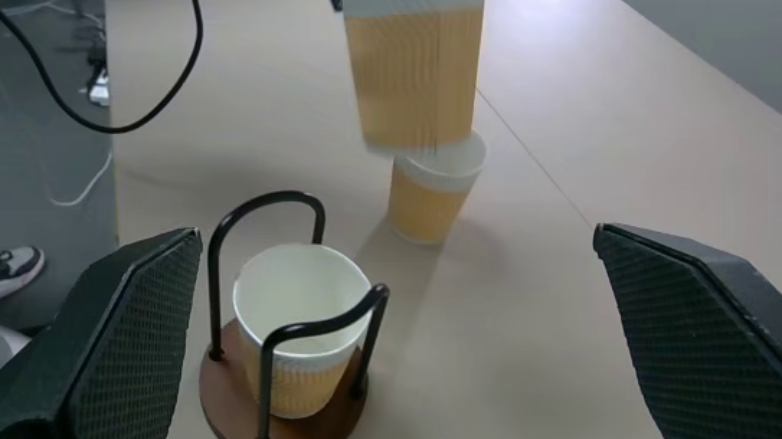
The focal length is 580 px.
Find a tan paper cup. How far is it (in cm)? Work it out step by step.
Pixel: (412, 16)
Edges: (352, 64), (478, 50)
Span in the image = √((478 − 352)² + (64 − 50)²) = 127 px
True span ≈ 6.0 cm
Distance = focal length × true span ÷ span in the image = 580 × 6.0 ÷ 127 = 27.4 cm
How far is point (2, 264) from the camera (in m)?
1.32
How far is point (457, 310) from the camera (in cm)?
41.6
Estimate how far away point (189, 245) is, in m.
0.10
